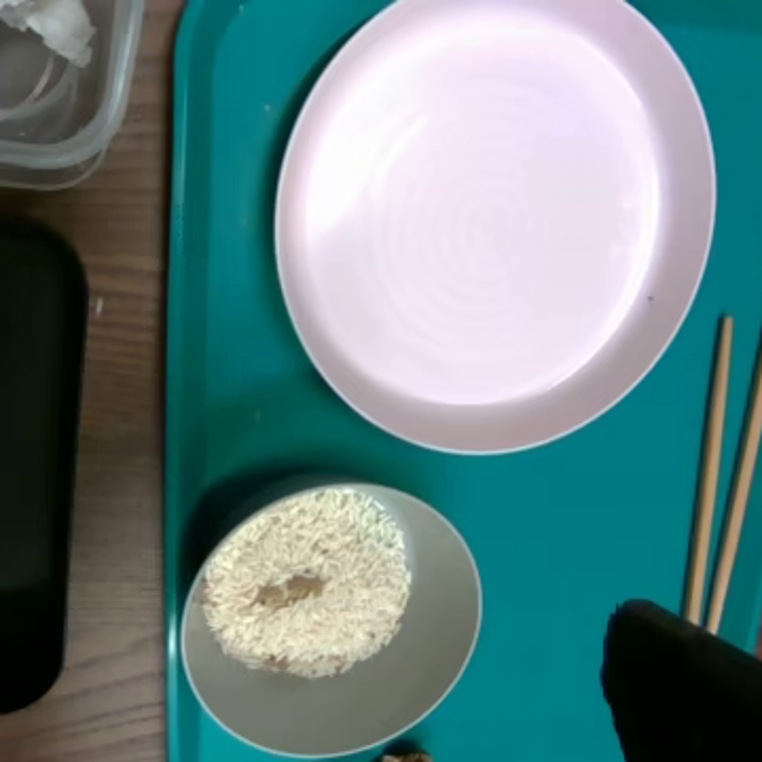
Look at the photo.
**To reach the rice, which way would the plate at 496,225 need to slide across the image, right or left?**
left

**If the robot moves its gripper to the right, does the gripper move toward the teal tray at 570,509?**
yes

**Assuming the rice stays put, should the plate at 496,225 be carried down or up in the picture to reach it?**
down

